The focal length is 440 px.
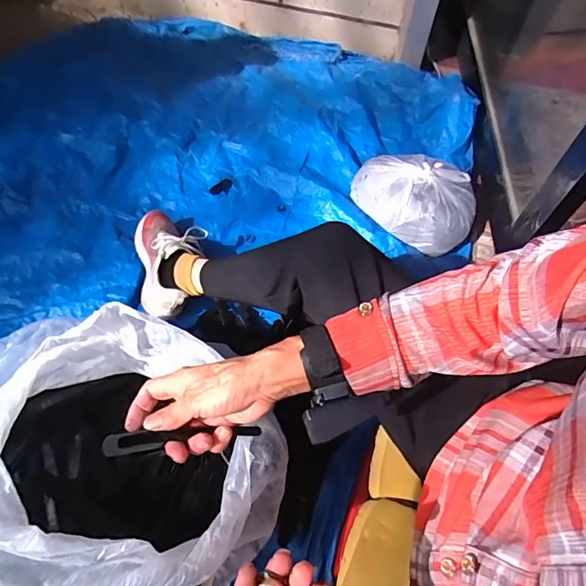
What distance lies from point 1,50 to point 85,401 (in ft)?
4.155

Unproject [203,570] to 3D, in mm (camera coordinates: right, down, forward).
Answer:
(-74, 231, 369)

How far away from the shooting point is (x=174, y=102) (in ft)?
3.943

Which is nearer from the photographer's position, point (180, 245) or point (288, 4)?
point (180, 245)

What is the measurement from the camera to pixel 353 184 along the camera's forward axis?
40.55 inches

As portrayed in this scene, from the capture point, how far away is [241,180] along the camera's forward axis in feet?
3.549

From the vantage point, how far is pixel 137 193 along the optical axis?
3.464 ft

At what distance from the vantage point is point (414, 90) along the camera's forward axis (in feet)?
3.850

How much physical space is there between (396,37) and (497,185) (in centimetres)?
57.9

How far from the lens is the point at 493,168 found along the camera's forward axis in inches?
40.24

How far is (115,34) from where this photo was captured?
1.241m

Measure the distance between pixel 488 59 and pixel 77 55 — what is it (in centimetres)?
119.3

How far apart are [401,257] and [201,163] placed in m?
0.544

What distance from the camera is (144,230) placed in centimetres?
90.9

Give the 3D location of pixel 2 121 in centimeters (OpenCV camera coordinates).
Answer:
(-72.9, -43.1, 111.0)

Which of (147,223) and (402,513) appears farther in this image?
(147,223)

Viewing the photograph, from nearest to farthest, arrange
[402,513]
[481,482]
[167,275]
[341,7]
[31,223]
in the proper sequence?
[481,482], [402,513], [167,275], [31,223], [341,7]

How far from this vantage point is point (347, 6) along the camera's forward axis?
1222mm

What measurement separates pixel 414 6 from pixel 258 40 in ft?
1.461

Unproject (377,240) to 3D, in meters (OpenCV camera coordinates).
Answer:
(0.185, -0.116, 0.968)

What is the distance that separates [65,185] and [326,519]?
37.74 inches

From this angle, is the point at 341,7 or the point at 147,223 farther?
the point at 341,7

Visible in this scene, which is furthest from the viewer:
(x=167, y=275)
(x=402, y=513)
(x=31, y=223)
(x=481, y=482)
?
(x=31, y=223)
